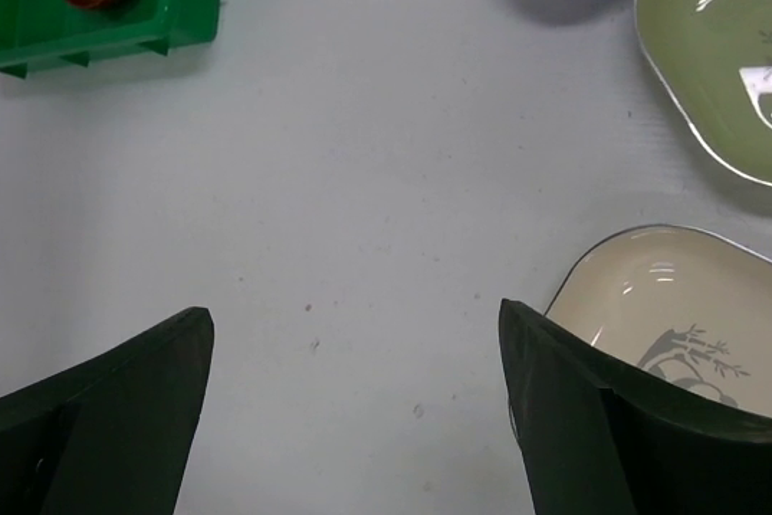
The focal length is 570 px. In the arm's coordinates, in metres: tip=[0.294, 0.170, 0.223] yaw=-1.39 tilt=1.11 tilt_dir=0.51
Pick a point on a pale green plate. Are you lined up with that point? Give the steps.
Pale green plate: pixel (746, 53)
Going straight down, the gripper lands at: (559, 316)
Error right in the picture ≈ 0.098 m
Error up in the picture ≈ 0.123 m
Picture right, in the arm's axes = (cos(yaw), sin(yaw)) = (cos(-1.39), sin(-1.39)) = (0.180, -0.984)
Picture up, in the arm's axes = (-sin(yaw), cos(yaw)) = (0.984, 0.180)
Move = error right · picture right + error up · picture up = 0.098 · (0.180, -0.984) + 0.123 · (0.984, 0.180) = (0.139, -0.074) m
Target = tip + move = (0.294, 0.170) + (0.139, -0.074) = (0.433, 0.096) m
Length of the move = √(0.139² + (-0.074)²) = 0.157 m
Lined up (within 0.02 m)? 0.157 ≥ 0.02, so no
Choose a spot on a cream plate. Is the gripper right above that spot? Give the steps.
Cream plate: pixel (718, 311)
Going straight down, the gripper lands at: (559, 316)
Error right in the picture ≈ 0.075 m
Error up in the picture ≈ 0.001 m
Picture right, in the arm's axes = (cos(yaw), sin(yaw)) = (cos(-1.39), sin(-1.39)) = (0.180, -0.984)
Picture up, in the arm's axes = (-sin(yaw), cos(yaw)) = (0.984, 0.180)
Move = error right · picture right + error up · picture up = 0.075 · (0.180, -0.984) + 0.001 · (0.984, 0.180) = (0.014, -0.074) m
Target = tip + move = (0.294, 0.170) + (0.014, -0.074) = (0.308, 0.096) m
Length of the move = √(0.014² + (-0.074)²) = 0.075 m
Lined up (within 0.02 m)? 0.075 ≥ 0.02, so no
